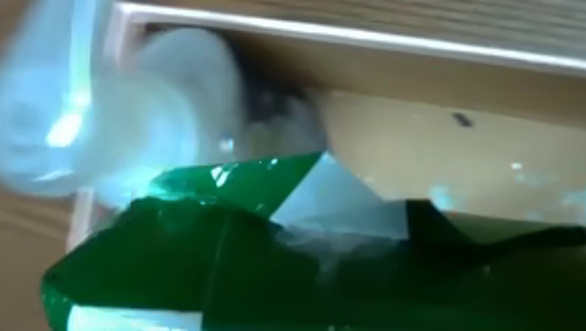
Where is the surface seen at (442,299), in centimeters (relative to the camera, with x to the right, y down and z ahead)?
(1.4, 1.2, 5.8)

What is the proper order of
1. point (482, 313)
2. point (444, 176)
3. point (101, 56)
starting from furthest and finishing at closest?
point (444, 176) → point (101, 56) → point (482, 313)

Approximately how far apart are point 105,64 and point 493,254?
117 millimetres

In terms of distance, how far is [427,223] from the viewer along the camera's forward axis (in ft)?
0.239

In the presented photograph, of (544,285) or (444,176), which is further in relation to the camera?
(444,176)

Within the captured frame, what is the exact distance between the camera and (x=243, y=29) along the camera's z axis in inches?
8.60

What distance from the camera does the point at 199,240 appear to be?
7.0 centimetres

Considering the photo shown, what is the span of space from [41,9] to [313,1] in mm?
179

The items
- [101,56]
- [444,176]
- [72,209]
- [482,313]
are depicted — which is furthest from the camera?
[72,209]

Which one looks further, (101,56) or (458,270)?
(101,56)

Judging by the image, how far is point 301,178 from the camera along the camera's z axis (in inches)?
2.97

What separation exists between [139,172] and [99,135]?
0.067ft

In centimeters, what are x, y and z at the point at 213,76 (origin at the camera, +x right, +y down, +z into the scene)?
(-2.4, -2.7, 21.2)

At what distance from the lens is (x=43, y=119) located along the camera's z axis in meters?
0.157

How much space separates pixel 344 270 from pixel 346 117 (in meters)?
0.246

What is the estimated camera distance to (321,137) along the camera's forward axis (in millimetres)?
301

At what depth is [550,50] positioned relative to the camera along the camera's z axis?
0.920 feet

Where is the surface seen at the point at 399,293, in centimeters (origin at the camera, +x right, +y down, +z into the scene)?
(1.0, 1.2, 6.0)

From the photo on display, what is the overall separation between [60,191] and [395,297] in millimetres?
122

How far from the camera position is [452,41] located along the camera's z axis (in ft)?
0.970

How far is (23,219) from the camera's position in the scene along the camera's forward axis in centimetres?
36.3

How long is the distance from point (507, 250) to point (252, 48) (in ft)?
0.600

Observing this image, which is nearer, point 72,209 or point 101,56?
point 101,56
